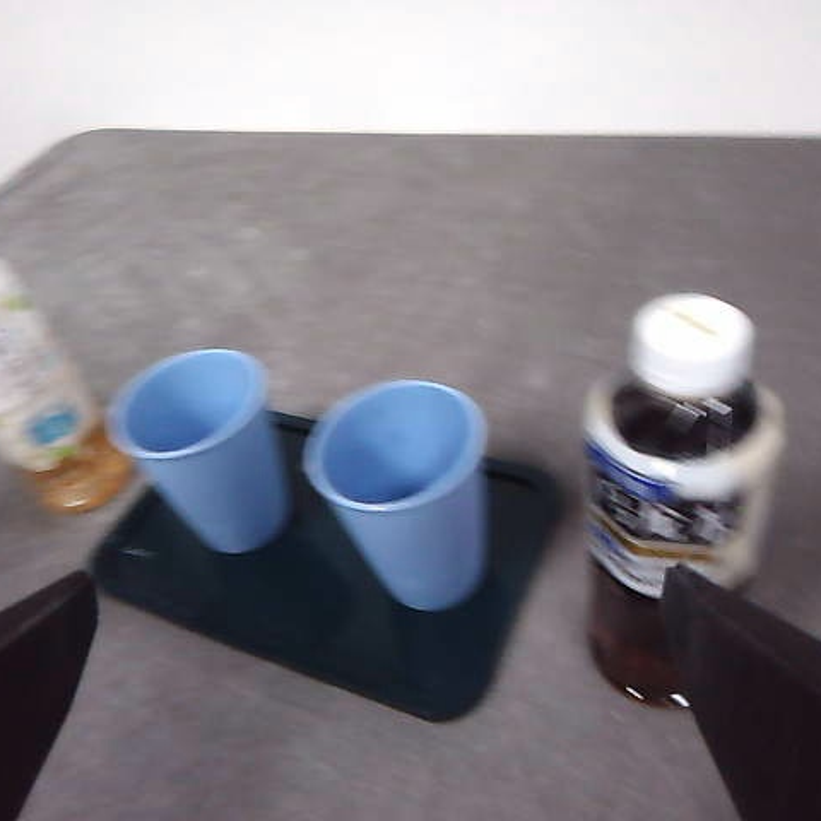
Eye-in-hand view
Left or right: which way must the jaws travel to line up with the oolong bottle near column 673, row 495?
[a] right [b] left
[a]
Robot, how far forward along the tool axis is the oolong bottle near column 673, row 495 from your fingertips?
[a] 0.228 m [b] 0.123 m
[b]
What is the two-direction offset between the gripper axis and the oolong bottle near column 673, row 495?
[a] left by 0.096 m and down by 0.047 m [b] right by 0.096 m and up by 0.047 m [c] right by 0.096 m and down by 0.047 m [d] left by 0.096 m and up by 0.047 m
[c]
